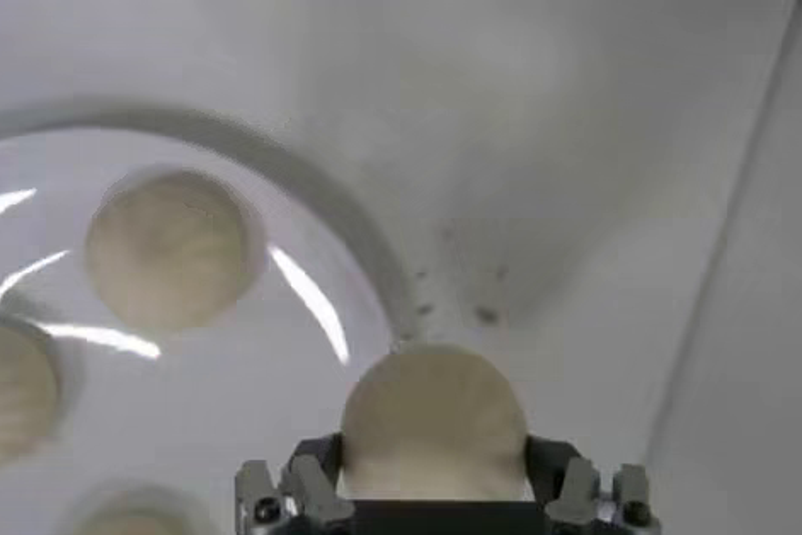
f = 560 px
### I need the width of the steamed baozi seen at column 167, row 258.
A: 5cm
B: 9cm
B: 9cm

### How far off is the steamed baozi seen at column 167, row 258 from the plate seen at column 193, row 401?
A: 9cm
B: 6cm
A: 9cm

